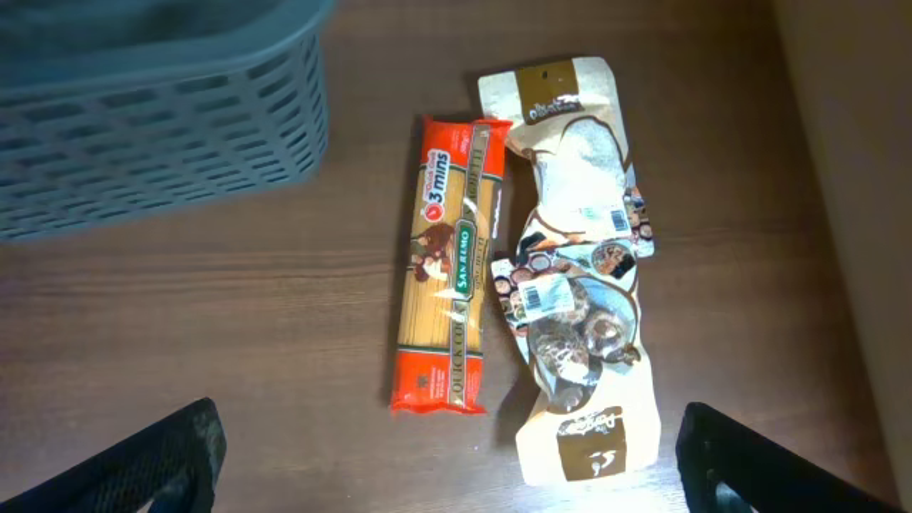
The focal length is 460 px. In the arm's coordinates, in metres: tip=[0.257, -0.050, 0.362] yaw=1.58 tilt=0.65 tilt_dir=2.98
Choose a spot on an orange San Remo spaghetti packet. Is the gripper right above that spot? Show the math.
Orange San Remo spaghetti packet: at (451, 264)
Going straight down, the gripper lands at: (406, 368)
Error right in the picture ≈ 0.041 m
Error up in the picture ≈ 0.098 m
Picture right, in the arm's axes = (cos(yaw), sin(yaw)) = (cos(1.58), sin(1.58)) = (-0.009, 1.000)
Picture up, in the arm's axes = (-sin(yaw), cos(yaw)) = (-1.000, -0.009)
Move = error right * picture right + error up * picture up = 0.041 * (-0.009, 1.000) + 0.098 * (-1.000, -0.009) = (-0.098, 0.040) m
Target = tip + move = (0.257, -0.050) + (-0.098, 0.040) = (0.159, -0.010) m
Distance to move = sqrt((-0.098)^2 + 0.040^2) = 0.106 m
Lined up (within 0.02 m)? 0.106 >= 0.02, so no
